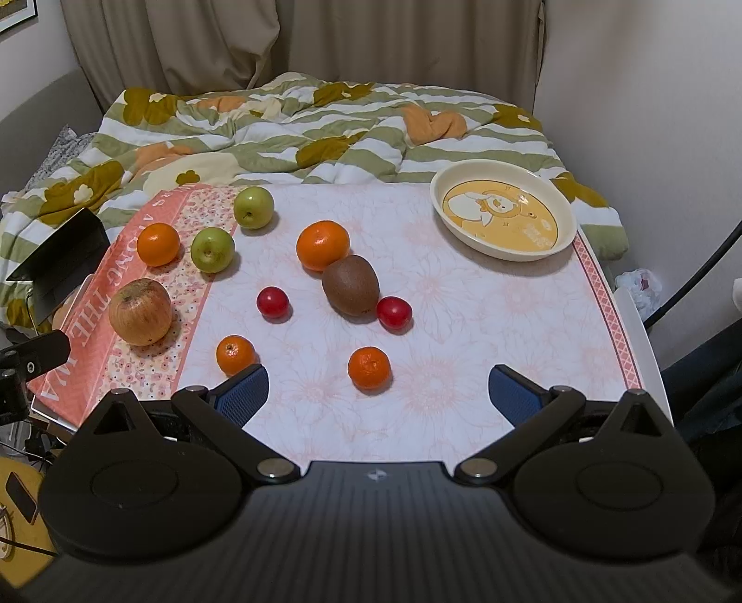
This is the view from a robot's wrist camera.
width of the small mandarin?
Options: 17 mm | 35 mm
35 mm
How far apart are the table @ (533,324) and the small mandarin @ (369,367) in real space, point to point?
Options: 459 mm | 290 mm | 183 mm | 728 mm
183 mm
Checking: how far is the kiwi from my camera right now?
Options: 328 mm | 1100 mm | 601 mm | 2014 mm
328 mm
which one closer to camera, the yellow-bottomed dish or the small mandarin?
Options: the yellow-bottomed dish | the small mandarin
the small mandarin
